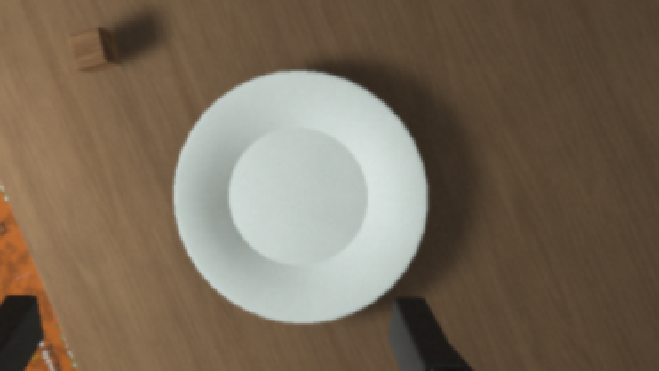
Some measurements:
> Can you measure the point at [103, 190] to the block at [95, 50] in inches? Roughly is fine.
roughly 4in
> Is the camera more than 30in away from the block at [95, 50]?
no
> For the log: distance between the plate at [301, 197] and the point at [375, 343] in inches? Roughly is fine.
roughly 5in
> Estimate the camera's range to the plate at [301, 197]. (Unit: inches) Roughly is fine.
roughly 16in
